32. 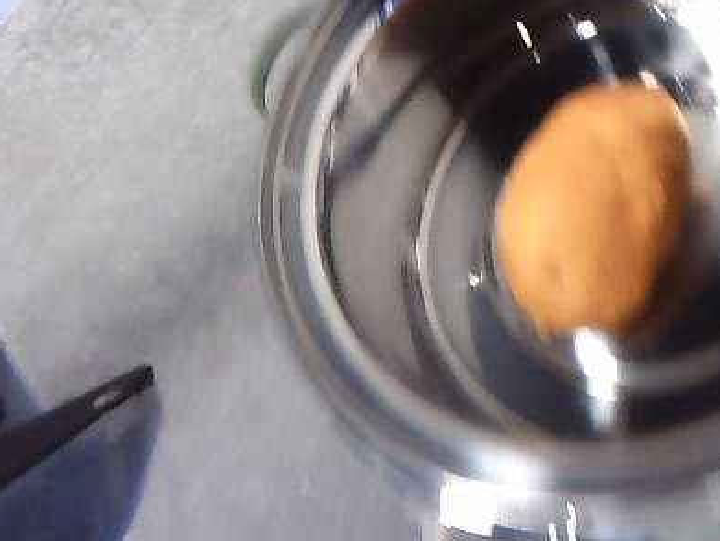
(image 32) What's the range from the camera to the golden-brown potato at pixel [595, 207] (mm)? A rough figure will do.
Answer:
270 mm.
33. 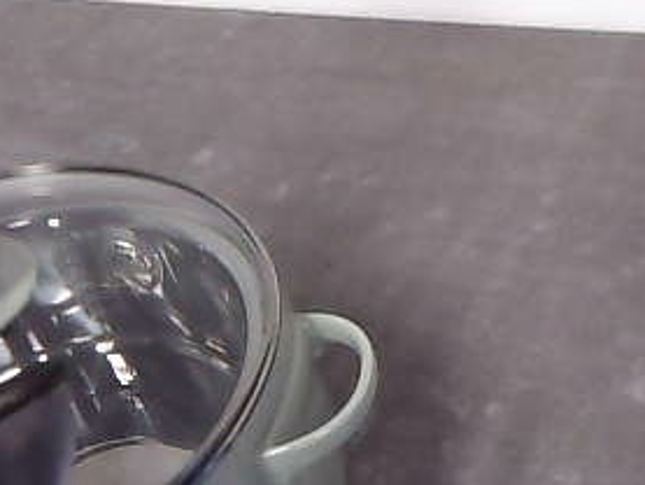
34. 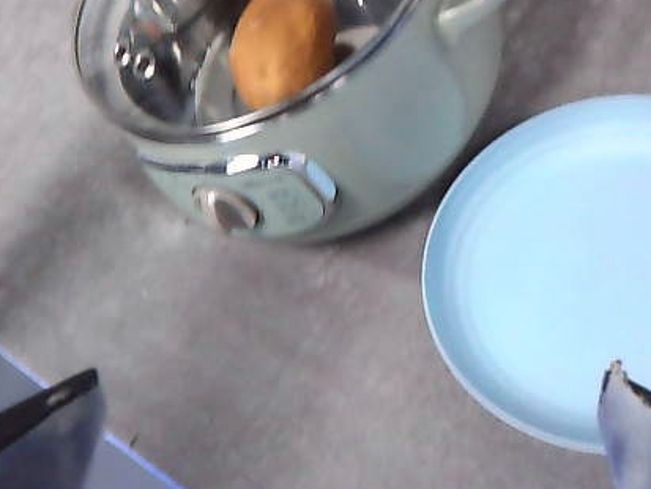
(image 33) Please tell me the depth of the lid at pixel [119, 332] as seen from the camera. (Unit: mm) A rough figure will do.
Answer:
520 mm.
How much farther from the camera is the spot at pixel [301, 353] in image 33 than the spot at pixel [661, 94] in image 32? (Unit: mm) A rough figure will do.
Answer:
132 mm.
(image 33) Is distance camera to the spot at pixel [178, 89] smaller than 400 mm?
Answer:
No.
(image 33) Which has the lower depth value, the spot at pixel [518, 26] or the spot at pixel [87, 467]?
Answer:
The spot at pixel [87, 467].
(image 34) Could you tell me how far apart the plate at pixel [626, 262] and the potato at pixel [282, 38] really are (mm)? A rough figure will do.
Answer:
236 mm.
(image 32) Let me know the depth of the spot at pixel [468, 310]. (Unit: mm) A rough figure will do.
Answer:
341 mm.
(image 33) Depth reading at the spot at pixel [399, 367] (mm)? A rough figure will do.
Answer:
564 mm.
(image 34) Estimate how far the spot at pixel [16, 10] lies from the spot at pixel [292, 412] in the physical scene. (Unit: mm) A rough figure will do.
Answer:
565 mm.
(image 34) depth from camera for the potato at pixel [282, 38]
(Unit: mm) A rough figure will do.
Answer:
428 mm.
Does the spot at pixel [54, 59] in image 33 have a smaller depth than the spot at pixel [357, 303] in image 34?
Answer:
No.
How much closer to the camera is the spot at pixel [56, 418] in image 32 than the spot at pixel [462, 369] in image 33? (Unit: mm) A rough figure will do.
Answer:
440 mm.
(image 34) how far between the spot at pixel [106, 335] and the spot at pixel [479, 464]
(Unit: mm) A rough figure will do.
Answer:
283 mm.
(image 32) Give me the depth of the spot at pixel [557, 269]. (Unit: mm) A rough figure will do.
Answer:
275 mm.
